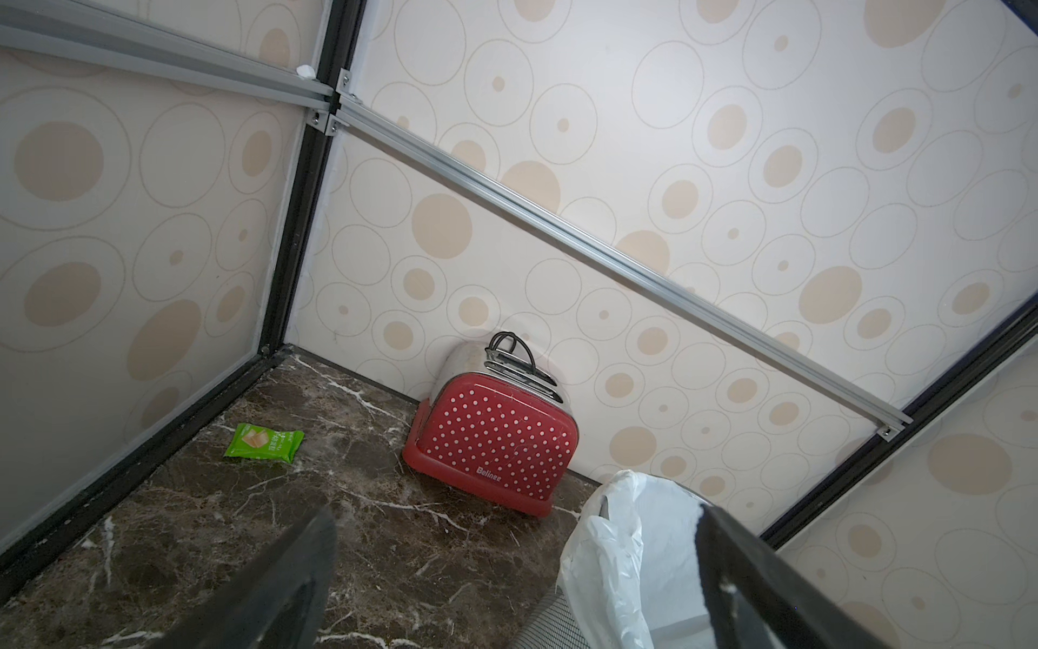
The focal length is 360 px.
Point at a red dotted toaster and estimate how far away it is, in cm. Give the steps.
Pixel: (492, 440)
Opposite edges: (432, 389), (576, 446)
Size in pixels = √((576 - 432)² + (446 - 389)²) = 155 px
Actual size ≈ 25.2 cm
Distance from the camera = focal length × actual size / size in pixels = 360 × 25.2 / 155 = 58.5 cm
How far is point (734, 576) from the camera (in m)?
0.075
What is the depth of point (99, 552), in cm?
35.3
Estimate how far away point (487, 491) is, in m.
0.605
